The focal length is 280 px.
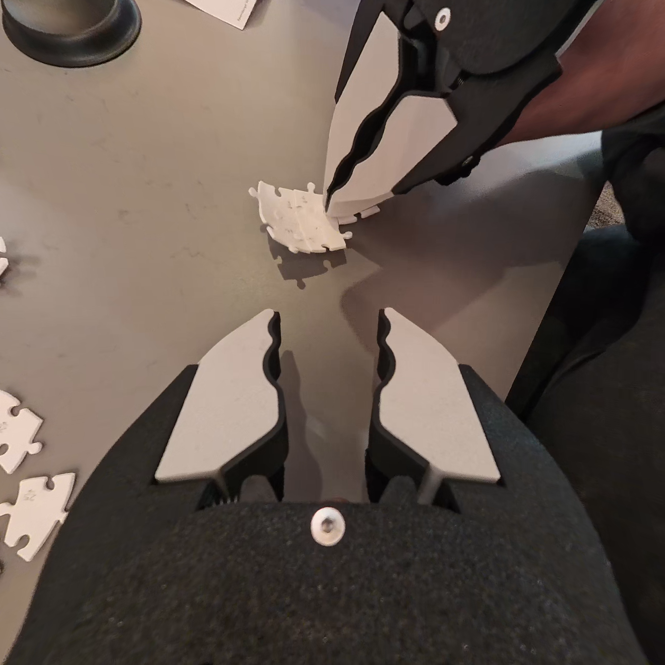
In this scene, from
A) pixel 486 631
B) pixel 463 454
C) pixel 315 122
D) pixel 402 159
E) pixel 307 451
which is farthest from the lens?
pixel 315 122

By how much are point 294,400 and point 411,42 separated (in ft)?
0.614

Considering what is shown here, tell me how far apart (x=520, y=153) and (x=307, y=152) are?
0.571 ft

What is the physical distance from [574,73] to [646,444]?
0.544 ft

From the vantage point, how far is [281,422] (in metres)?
0.072

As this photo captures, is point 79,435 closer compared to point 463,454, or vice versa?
point 463,454

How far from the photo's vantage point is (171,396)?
3.13 inches

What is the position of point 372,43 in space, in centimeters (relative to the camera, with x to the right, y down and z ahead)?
(1.9, -13.5, 13.0)

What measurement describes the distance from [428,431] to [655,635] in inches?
6.31

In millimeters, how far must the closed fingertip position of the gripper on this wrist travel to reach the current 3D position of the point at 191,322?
90

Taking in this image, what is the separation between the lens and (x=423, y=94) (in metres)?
0.122

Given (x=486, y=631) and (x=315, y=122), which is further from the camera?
(x=315, y=122)

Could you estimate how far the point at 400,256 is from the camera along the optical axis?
0.197 meters

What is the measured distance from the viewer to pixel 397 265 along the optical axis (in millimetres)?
195

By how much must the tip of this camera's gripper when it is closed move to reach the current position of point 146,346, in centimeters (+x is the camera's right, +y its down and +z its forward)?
(-10.9, 1.8, 2.3)

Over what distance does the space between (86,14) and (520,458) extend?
35.6 centimetres

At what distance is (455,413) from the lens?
0.075m

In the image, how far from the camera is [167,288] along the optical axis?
17.5 cm

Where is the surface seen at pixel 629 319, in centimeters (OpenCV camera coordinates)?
(20.9, -0.9, 19.6)

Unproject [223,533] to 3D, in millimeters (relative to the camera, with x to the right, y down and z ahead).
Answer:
(-19, 35, 48)

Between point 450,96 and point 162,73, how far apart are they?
0.218 m

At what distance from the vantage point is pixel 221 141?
0.201 metres

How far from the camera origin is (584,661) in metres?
0.036

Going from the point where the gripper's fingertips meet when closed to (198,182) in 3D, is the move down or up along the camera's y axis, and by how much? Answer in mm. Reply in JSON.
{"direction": "up", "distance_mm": 94}

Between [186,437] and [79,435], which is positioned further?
[79,435]

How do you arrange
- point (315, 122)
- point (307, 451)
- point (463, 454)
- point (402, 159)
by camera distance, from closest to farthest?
point (463, 454) < point (402, 159) < point (307, 451) < point (315, 122)

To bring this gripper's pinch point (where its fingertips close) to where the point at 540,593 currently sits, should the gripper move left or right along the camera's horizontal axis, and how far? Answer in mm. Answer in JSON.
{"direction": "right", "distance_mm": 32}
